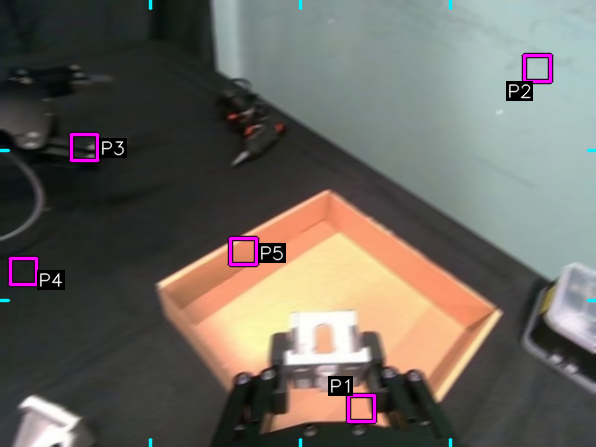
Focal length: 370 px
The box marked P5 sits 33.7 centimeters from the camera.
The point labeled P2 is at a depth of 54.9 centimeters.
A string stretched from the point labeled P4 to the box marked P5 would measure 19.2 centimeters.
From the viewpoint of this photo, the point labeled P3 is 30.1 centimeters away.
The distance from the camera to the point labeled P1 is 27.1 centimeters.
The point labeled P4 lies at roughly 31.8 centimeters from the camera.
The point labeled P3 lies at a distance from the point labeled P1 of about 30.2 centimeters.
